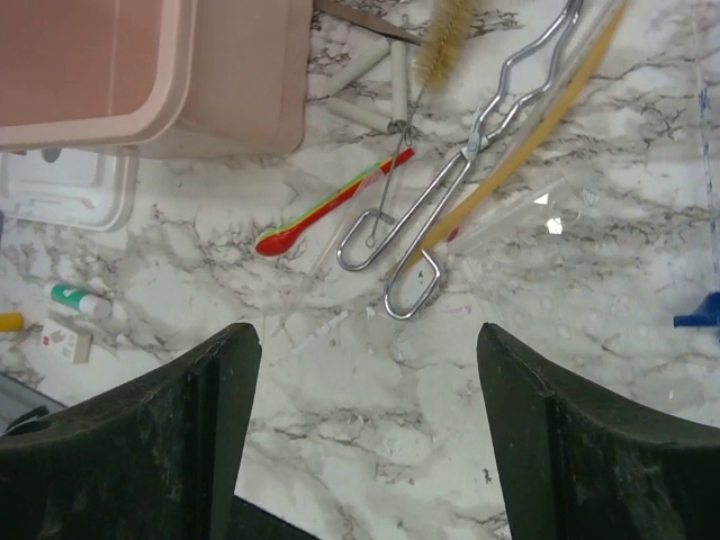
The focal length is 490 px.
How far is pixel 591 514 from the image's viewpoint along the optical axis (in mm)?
66

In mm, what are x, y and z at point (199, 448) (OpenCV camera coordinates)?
(-34, 38, 104)

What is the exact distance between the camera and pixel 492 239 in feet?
1.003

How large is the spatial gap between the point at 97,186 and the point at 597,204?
43.3 cm

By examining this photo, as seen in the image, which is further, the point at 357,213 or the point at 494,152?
the point at 357,213

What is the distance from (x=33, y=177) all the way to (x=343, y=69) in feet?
1.213

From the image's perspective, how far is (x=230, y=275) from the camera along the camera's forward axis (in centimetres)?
40.9

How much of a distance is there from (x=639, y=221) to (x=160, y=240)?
38.4cm

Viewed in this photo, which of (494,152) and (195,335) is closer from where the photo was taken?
(494,152)

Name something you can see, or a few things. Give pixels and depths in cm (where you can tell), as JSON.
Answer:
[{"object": "tan tube", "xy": [538, 134], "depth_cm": 28.3}, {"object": "marble table", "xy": [601, 371]}]

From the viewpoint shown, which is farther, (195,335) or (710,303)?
(195,335)

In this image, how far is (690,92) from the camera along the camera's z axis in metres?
0.256

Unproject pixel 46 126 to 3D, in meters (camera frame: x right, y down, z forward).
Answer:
(-0.177, -0.081, 0.283)

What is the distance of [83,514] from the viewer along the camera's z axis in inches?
2.59

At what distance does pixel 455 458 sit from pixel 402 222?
16.0cm

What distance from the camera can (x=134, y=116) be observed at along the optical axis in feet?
0.814

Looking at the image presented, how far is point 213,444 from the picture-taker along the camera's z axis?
0.365 feet

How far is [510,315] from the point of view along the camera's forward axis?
0.300 m
